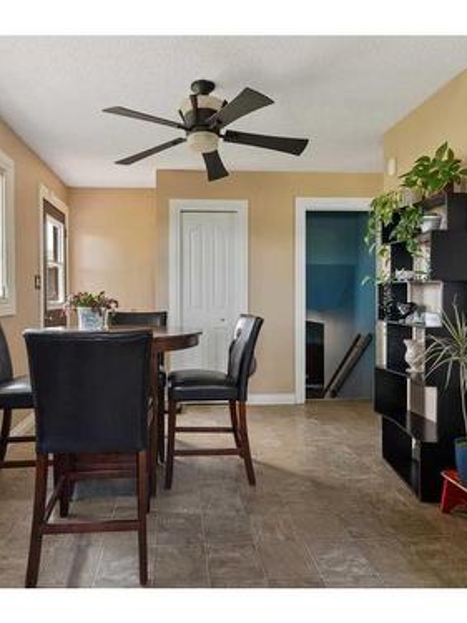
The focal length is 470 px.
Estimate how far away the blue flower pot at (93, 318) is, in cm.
276.2
